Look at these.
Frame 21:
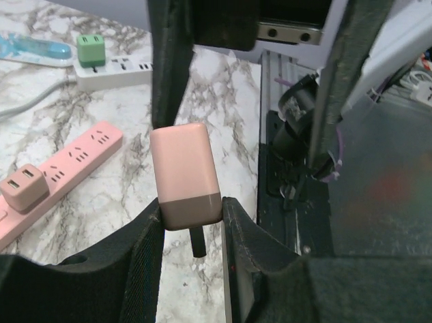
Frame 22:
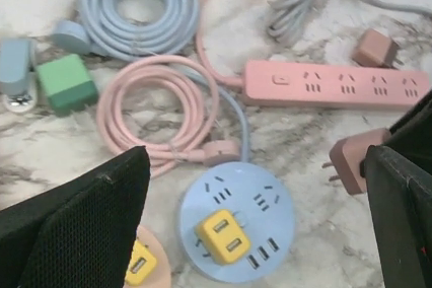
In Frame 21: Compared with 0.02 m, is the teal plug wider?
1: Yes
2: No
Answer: 1
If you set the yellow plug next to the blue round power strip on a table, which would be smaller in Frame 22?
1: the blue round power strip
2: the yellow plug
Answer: 2
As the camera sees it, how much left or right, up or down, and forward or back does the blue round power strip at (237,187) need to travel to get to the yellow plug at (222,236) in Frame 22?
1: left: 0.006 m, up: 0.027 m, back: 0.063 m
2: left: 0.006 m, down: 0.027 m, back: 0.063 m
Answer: 2
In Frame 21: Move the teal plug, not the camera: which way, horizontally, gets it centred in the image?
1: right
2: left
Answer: 1
